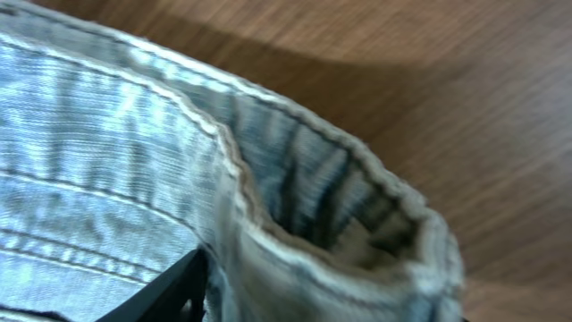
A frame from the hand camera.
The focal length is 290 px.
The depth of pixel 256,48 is 10.5 cm.
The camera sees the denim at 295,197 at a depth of 9.9 cm.
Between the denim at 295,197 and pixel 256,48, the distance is 5.5 cm.
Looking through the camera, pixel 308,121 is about 9.5 cm away.
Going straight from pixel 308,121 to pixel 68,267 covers 11.5 cm.
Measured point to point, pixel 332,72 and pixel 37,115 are 10.7 cm apart.
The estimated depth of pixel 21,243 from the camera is 11.7 cm.
